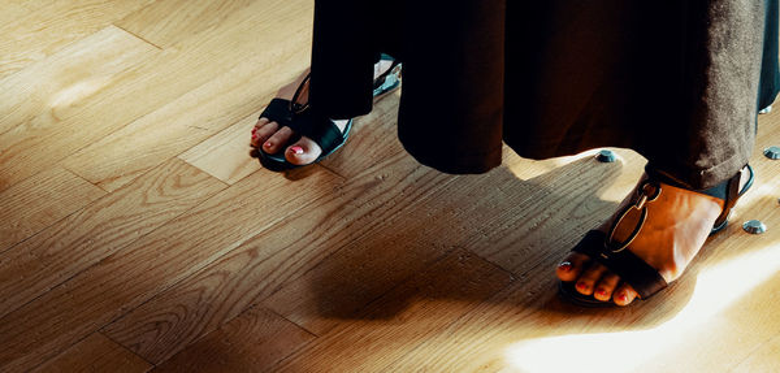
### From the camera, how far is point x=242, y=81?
The distance between the lens and point x=242, y=81 is 1.81 meters.

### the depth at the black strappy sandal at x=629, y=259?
The distance from the camera to the black strappy sandal at x=629, y=259 is 1.51 meters.

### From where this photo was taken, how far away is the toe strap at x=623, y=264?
The z-distance from the camera to the toe strap at x=623, y=264 is 1.50 meters.

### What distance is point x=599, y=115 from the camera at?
The range from the camera to point x=599, y=115 is 1.43 meters.

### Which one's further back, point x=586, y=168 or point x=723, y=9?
Comparing point x=586, y=168 with point x=723, y=9, the object at greater depth is point x=586, y=168.

